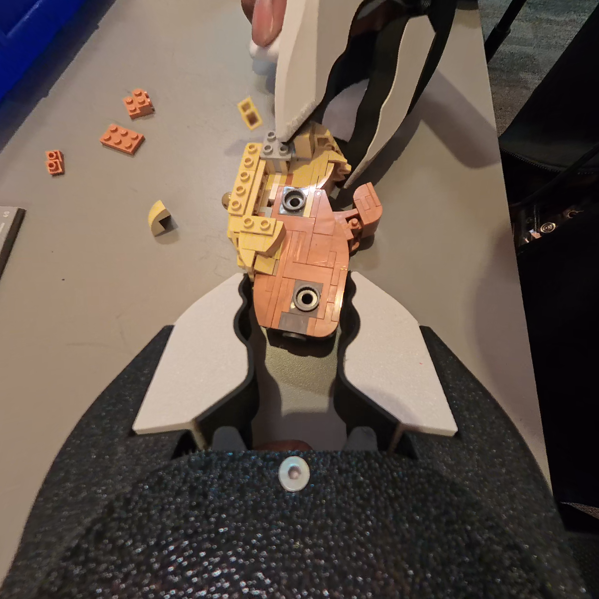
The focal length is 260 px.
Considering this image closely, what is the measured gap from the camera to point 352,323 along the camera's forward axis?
0.097 meters

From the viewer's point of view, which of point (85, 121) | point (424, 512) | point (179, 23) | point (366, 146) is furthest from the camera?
point (179, 23)

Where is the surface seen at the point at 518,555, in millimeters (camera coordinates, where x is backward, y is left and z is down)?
(-41, -34, 40)

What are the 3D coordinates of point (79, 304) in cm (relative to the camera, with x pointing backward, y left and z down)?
(-14.8, 12.5, 0.3)

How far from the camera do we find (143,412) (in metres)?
0.063

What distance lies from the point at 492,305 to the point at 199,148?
0.714 feet

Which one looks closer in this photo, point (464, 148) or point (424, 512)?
point (424, 512)

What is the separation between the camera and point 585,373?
7.10 inches

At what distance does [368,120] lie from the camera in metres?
0.145

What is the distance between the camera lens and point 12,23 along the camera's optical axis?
16.2cm

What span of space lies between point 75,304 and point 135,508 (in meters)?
0.147

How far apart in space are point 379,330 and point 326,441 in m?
0.078

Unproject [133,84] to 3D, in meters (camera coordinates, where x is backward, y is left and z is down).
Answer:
(-0.192, 0.124, -0.161)

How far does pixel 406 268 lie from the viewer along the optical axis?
162 mm

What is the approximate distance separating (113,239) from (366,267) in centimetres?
15.8

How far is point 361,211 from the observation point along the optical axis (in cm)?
14.3

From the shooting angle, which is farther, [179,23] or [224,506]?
[179,23]

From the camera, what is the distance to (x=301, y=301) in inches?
4.58

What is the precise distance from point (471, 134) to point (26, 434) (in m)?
0.332

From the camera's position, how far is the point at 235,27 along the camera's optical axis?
21.3 centimetres

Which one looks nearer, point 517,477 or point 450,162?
point 517,477

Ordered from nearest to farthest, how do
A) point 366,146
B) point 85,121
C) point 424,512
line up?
point 424,512
point 366,146
point 85,121

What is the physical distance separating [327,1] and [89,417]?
0.523ft
